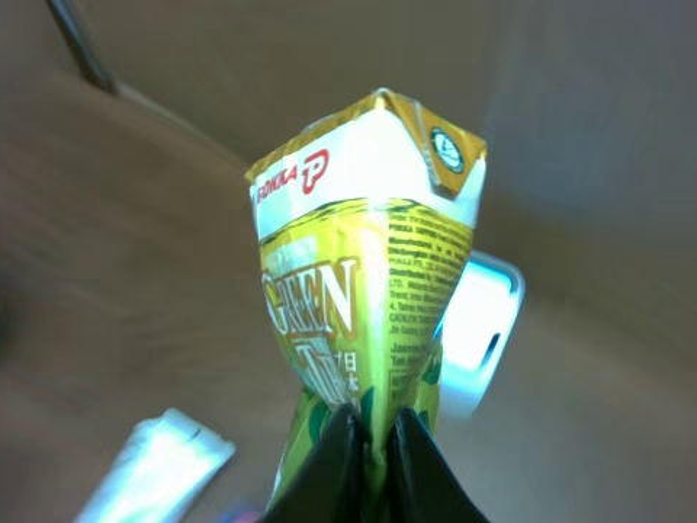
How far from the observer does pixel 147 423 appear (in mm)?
471

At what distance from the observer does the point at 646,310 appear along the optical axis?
44.4 centimetres

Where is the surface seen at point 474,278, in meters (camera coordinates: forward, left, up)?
(0.459, -0.124, -0.016)

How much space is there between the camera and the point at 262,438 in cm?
46.2

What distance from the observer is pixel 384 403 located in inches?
3.35

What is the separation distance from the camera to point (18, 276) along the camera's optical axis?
0.57 meters

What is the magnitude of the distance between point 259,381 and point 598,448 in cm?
34.8

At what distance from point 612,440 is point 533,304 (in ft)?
0.53

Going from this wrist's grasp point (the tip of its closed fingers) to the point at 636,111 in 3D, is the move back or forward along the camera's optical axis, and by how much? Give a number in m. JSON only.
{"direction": "forward", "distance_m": 0.230}

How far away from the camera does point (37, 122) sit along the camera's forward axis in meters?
0.72

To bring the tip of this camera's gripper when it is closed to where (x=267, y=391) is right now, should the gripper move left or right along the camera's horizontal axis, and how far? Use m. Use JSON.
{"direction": "left", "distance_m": 0.087}

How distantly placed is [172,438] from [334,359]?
1.291 ft

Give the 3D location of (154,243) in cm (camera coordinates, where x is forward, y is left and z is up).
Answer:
(59.5, 23.9, 2.3)

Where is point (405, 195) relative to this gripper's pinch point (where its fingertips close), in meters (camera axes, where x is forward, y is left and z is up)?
(0.001, -0.007, 0.048)

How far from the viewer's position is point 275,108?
56.9cm

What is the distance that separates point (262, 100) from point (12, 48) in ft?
1.56

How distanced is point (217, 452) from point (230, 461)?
1.6cm

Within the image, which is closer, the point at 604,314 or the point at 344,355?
the point at 344,355

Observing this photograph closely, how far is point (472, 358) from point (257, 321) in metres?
0.24

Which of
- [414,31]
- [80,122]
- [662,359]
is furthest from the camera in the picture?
[80,122]

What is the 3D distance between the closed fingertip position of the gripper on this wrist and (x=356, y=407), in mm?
11

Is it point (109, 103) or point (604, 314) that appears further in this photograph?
point (109, 103)

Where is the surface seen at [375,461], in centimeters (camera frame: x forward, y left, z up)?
(8.2, -0.5, -3.5)

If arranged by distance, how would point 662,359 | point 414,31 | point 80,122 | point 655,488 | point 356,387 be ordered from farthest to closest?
point 80,122 → point 662,359 → point 655,488 → point 414,31 → point 356,387

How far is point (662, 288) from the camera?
0.42 m

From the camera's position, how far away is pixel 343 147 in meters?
0.10
